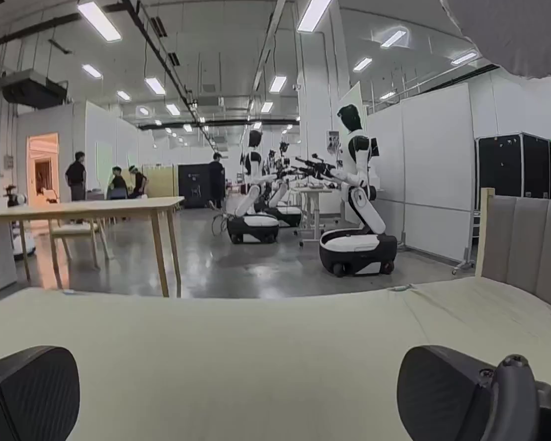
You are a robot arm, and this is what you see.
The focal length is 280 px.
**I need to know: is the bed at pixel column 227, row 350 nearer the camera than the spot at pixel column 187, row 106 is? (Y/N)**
Y

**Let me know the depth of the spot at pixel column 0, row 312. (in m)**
0.629 metres

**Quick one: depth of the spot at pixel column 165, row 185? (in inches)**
290.5 inches

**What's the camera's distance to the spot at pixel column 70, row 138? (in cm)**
540.4 centimetres

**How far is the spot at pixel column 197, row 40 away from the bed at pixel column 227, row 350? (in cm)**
837.8 centimetres

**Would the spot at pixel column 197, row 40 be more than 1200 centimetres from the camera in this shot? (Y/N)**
N

